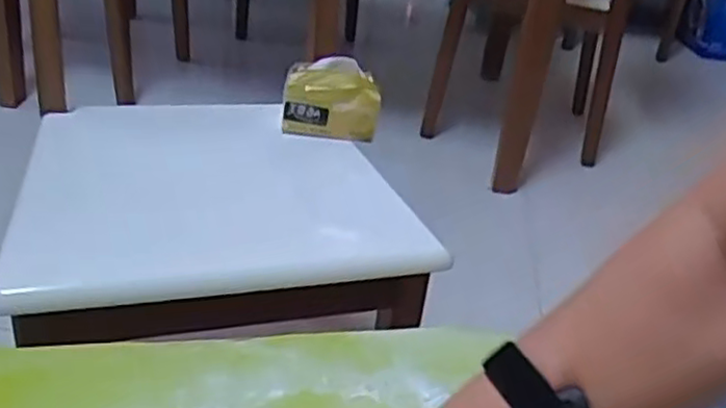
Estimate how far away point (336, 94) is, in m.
0.90
